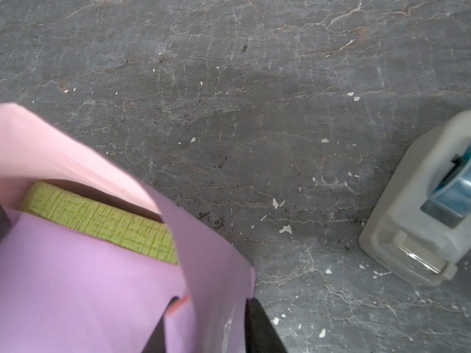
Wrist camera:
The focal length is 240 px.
Q1. What left/right and up/down correction puts the grey-white tape dispenser at pixel (x=452, y=199) dead ahead of the jaws? Report lengths in centimetres.
A1. right: 15.7 cm and up: 0.3 cm

Q2. If the hand keeps moving straight where it points, how far until the fingertips are level with the grey-white tape dispenser at pixel (x=452, y=199)? Report lengths in centimetres.
A2. 6.7 cm

